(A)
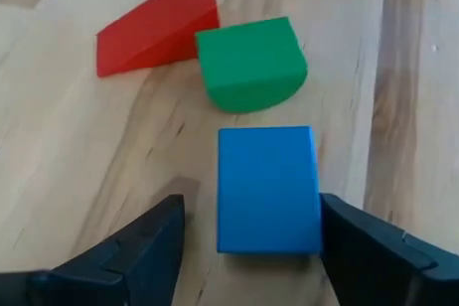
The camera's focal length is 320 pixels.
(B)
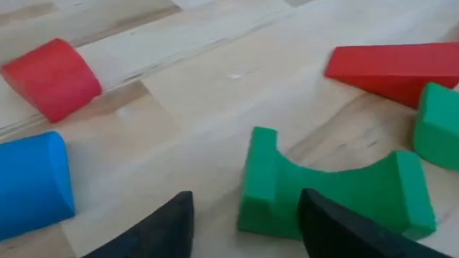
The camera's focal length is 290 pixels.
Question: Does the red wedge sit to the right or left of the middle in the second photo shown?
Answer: Right.

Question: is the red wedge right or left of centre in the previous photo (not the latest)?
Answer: Left.

